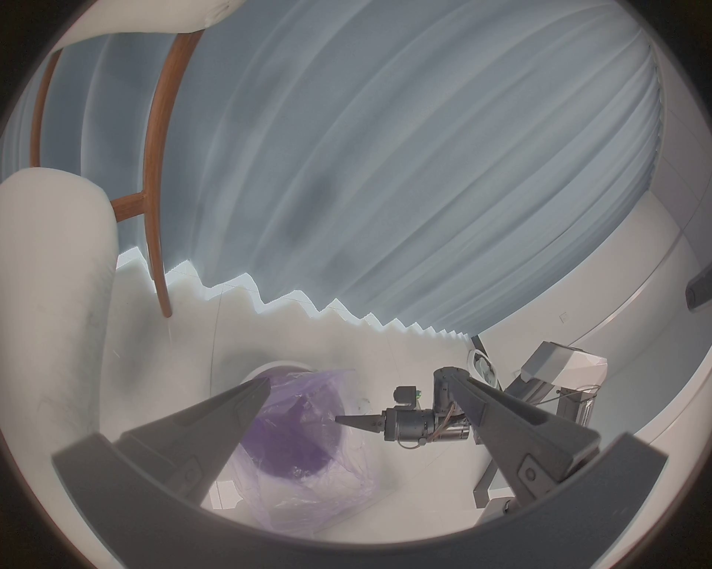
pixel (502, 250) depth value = 72.1 centimetres
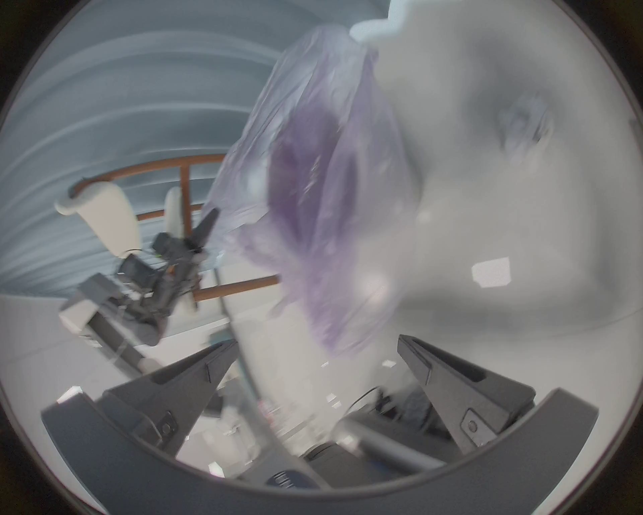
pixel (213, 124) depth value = 43.6 centimetres
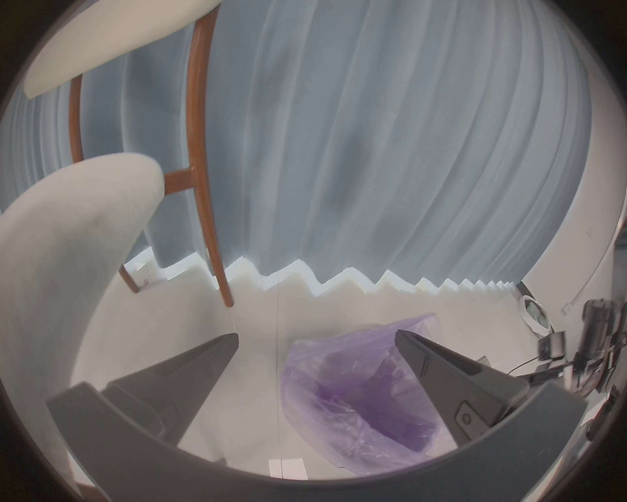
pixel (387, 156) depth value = 35.1 centimetres
